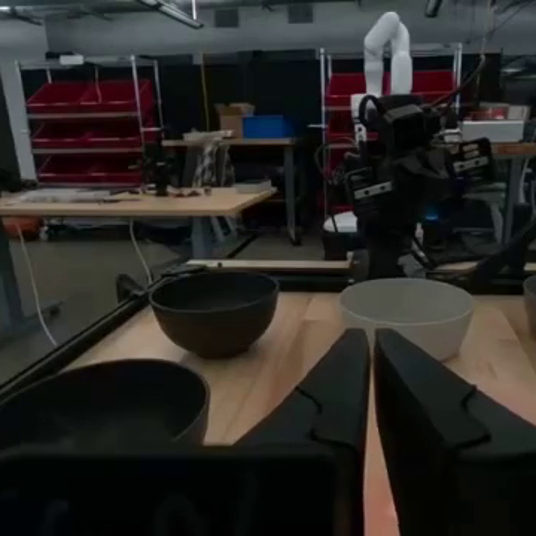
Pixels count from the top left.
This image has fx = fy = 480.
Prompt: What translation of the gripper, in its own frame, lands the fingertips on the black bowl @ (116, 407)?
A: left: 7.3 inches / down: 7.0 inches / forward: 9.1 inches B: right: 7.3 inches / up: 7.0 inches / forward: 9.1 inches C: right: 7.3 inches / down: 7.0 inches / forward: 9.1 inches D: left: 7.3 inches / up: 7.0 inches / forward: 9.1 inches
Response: A

